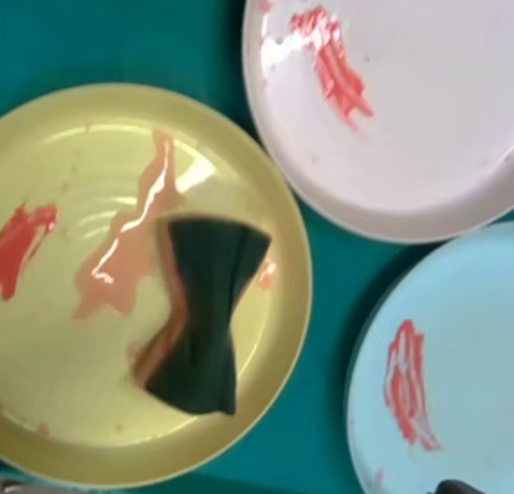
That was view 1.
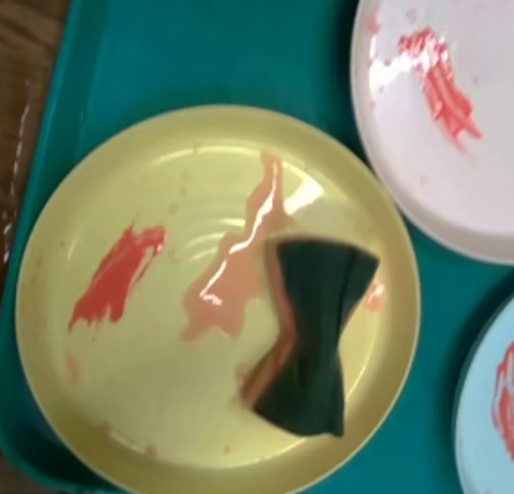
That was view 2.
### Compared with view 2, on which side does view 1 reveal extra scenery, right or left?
right

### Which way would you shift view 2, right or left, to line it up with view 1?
left

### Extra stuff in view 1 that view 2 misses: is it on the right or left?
right

